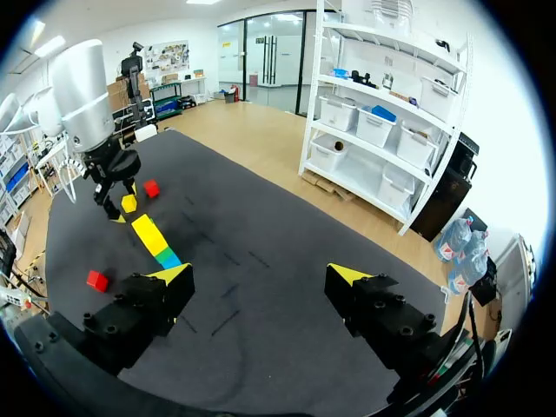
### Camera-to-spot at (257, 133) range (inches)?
92.0

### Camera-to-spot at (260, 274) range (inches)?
11.2

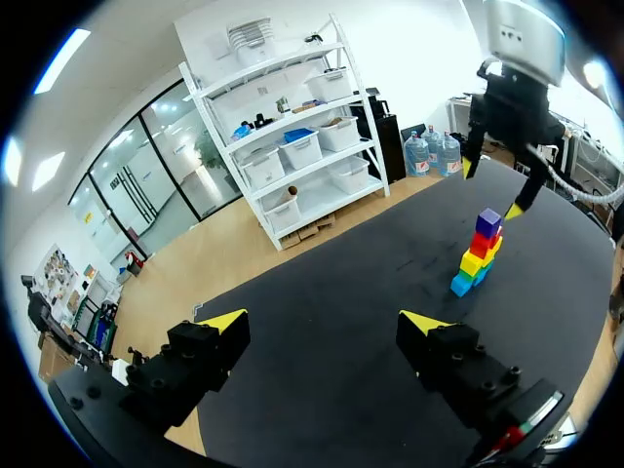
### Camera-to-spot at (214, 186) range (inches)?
103.4

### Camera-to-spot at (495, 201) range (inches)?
16.6

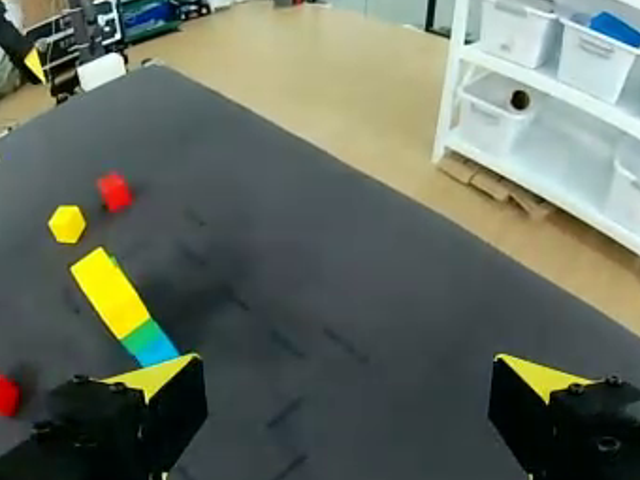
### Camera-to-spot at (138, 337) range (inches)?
10.5

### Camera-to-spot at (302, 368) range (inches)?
11.7

